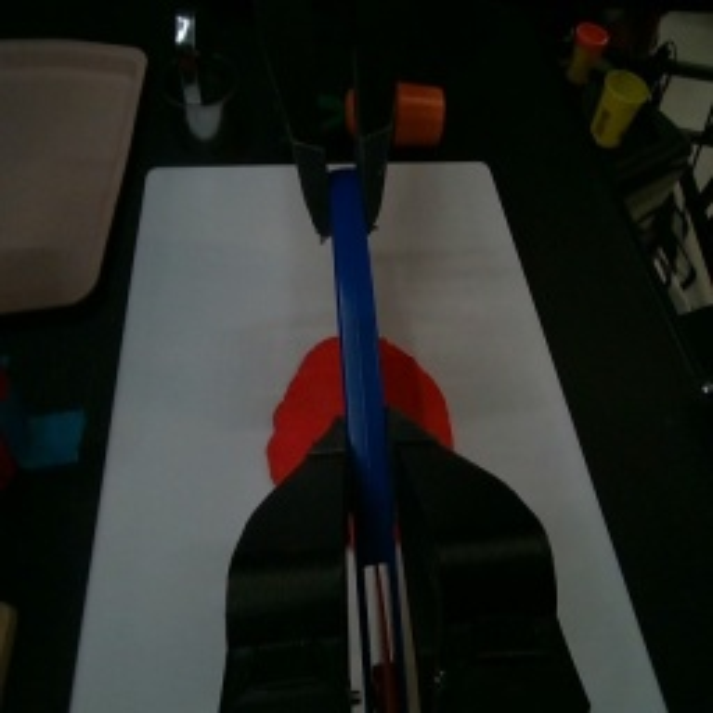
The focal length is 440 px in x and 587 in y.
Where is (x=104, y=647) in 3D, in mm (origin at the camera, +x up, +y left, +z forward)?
(-100, 118, 202)

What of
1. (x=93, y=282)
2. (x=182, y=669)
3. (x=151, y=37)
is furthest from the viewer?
(x=151, y=37)

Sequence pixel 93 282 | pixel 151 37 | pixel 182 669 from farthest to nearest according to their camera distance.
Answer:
pixel 151 37 → pixel 93 282 → pixel 182 669

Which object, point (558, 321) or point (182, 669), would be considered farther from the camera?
point (558, 321)

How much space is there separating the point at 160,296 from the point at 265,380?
8.6cm

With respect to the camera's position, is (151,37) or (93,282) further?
(151,37)

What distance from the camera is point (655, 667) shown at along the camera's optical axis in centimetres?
22.2

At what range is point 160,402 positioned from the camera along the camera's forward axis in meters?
0.254

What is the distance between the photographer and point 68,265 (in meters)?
0.286

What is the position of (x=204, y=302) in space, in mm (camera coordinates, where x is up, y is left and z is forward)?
(30, 100, 286)

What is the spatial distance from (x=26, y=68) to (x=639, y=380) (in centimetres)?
51.0

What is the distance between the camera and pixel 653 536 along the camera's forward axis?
251mm

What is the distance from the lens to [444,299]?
1.003 ft

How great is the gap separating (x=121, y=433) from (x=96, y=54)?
273 millimetres

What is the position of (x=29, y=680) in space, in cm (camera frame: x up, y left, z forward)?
(-10.8, 14.9, 19.6)

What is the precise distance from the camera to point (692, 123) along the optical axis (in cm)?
134.7

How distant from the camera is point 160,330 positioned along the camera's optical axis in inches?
10.78

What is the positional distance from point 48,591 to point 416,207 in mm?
293

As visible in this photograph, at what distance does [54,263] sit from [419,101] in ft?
0.919

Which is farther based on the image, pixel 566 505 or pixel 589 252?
pixel 589 252

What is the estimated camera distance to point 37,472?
0.767 ft

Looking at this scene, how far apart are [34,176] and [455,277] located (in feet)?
1.023

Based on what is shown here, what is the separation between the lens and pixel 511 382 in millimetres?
282
